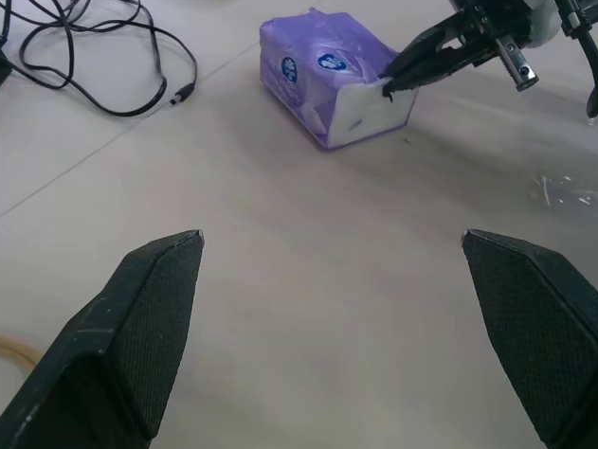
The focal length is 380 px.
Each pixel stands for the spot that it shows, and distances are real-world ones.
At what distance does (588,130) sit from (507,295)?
1.144ft

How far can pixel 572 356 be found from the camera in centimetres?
6.1

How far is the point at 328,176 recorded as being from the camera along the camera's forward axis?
0.289 metres

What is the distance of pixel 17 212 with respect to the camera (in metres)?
0.253

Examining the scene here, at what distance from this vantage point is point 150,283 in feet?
0.223

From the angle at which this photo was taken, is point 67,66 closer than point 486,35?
No

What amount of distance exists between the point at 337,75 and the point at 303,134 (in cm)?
5.9

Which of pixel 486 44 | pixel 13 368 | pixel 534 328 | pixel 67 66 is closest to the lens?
pixel 534 328

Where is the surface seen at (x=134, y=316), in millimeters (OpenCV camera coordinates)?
(-28, 16, 62)

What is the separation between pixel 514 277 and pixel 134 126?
12.33 inches

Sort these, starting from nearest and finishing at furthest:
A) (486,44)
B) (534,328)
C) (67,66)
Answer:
1. (534,328)
2. (486,44)
3. (67,66)

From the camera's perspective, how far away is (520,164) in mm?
304

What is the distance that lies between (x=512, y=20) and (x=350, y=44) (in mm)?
116

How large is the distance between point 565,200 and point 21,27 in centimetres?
53.1

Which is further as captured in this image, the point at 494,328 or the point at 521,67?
the point at 521,67

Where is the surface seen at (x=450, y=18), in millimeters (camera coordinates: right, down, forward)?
(107, -146, 262)

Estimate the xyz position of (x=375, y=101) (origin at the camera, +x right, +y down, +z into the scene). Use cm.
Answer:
(6.0, -9.6, 29.1)

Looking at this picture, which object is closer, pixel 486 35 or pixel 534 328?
pixel 534 328

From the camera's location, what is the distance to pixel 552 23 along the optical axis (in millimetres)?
245

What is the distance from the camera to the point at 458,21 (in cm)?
25.9

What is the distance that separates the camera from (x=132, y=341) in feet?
0.202

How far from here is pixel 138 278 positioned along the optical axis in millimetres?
67
